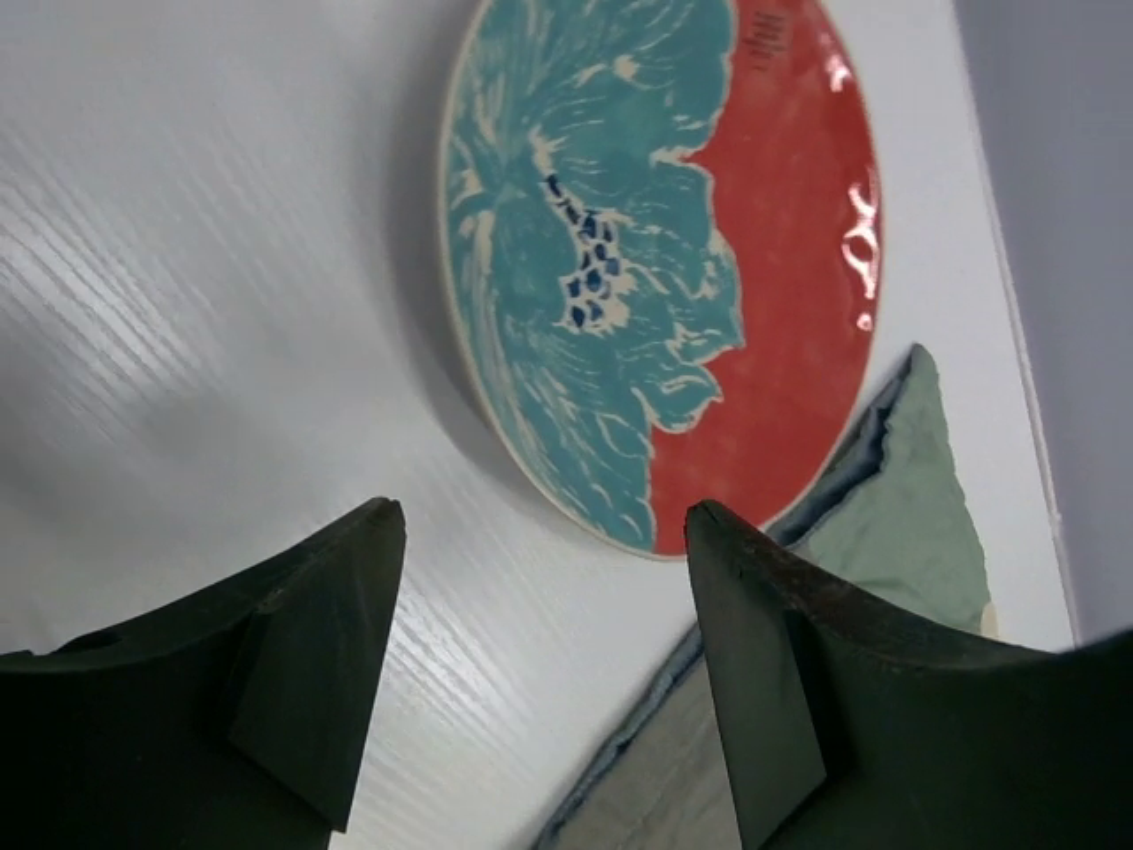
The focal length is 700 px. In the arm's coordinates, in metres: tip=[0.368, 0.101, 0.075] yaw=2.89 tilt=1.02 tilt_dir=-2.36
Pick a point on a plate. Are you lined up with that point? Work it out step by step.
Plate: at (662, 193)
Where the gripper would land if lowered straight down: (412, 482)
Error right in the picture ≈ 0.094 m
Error up in the picture ≈ 0.094 m
Picture right, in the arm's axes = (cos(yaw), sin(yaw)) = (cos(2.89), sin(2.89)) = (-0.969, 0.249)
Picture up, in the arm's axes = (-sin(yaw), cos(yaw)) = (-0.249, -0.969)
Move = error right · picture right + error up · picture up = 0.094 · (-0.969, 0.249) + 0.094 · (-0.249, -0.969) = (-0.114, -0.068) m
Target = tip + move = (0.368, 0.101) + (-0.114, -0.068) = (0.254, 0.033) m
Length of the move = √((-0.114)² + (-0.068)²) = 0.133 m
Lined up (within 0.02 m)? 0.133 ≥ 0.02, so no
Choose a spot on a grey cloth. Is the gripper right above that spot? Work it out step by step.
Grey cloth: at (882, 521)
Where the gripper would land if lowered straight down: (412, 482)
Error right in the picture ≈ 0.262 m
Error up in the picture ≈ -0.045 m
Picture right, in the arm's axes = (cos(yaw), sin(yaw)) = (cos(2.89), sin(2.89)) = (-0.969, 0.249)
Picture up, in the arm's axes = (-sin(yaw), cos(yaw)) = (-0.249, -0.969)
Move = error right · picture right + error up · picture up = 0.262 · (-0.969, 0.249) + (-0.045) · (-0.249, -0.969) = (-0.243, 0.109) m
Target = tip + move = (0.368, 0.101) + (-0.243, 0.109) = (0.125, 0.210) m
Length of the move = √((-0.243)² + 0.109²) = 0.266 m
Lined up (within 0.02 m)? 0.266 ≥ 0.02, so no
